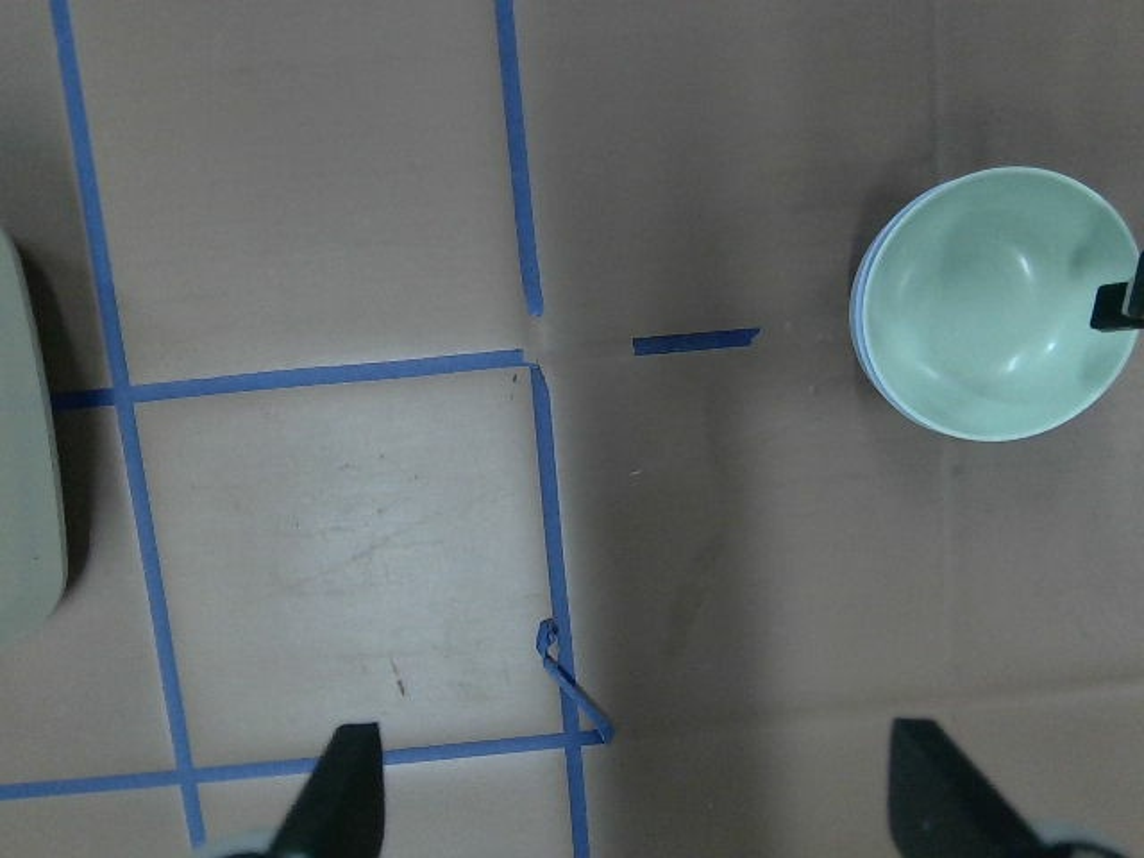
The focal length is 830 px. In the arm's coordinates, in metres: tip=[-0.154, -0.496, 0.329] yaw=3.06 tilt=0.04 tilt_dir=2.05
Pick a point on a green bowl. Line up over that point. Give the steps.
Green bowl: at (975, 285)
Going straight down, the gripper lands at: (585, 449)
Gap right in the image ≈ 0.223 m
Gap up in the image ≈ 0.094 m
Image right, in the arm's axes = (cos(yaw), sin(yaw)) = (cos(3.06), sin(3.06)) = (-0.997, 0.082)
Image up, in the arm's axes = (-sin(yaw), cos(yaw)) = (-0.082, -0.997)
Move = gap right * image right + gap up * image up = 0.223 * (-0.997, 0.082) + 0.094 * (-0.082, -0.997) = (-0.230, -0.075) m
Target = tip + move = (-0.154, -0.496) + (-0.230, -0.075) = (-0.384, -0.571) m
Distance to move = sqrt((-0.230)^2 + (-0.075)^2) = 0.242 m
Already lined up (within 0.02 m)? 0.242 >= 0.02, so no
